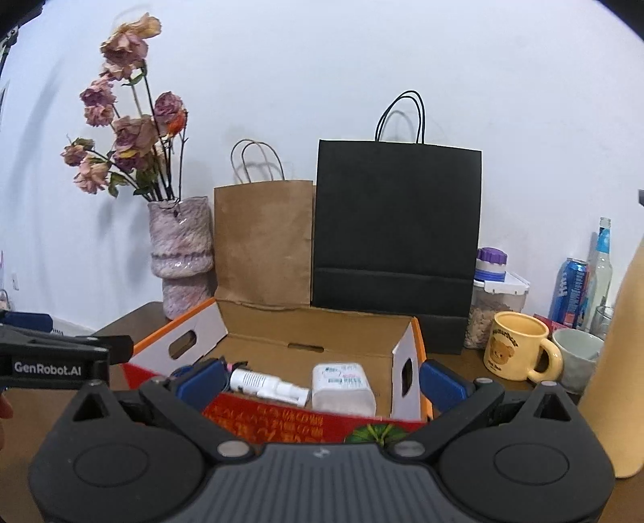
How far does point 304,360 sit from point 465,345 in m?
0.279

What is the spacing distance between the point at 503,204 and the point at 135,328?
2.527ft

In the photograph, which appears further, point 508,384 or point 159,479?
point 508,384

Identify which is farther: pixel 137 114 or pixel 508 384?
pixel 137 114

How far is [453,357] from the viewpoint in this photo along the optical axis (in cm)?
45.3

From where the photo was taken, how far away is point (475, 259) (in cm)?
41.7

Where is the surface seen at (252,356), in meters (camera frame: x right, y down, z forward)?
(-0.111, 0.103, 0.452)

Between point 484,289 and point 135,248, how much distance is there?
2.620ft

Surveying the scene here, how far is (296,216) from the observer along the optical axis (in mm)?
511

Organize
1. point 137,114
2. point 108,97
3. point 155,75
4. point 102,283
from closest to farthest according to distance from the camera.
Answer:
1. point 108,97
2. point 155,75
3. point 137,114
4. point 102,283

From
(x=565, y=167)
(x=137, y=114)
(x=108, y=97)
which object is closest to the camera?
(x=108, y=97)

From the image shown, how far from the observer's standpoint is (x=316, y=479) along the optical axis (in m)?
0.047

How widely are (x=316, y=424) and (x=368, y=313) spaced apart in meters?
0.262

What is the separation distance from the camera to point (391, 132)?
0.492 m

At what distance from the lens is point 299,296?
0.531 m

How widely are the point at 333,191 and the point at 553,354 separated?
1.338 ft

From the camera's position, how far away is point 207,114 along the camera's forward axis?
0.537m

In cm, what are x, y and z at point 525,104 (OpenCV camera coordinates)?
(40.6, -37.5, 41.0)

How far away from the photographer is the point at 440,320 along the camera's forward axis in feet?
1.496

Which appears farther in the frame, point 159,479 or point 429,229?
point 429,229

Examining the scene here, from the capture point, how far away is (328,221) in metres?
0.454

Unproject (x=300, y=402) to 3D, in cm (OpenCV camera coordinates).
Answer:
(-2.6, 12.9, 32.5)

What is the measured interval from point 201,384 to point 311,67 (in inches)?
23.80
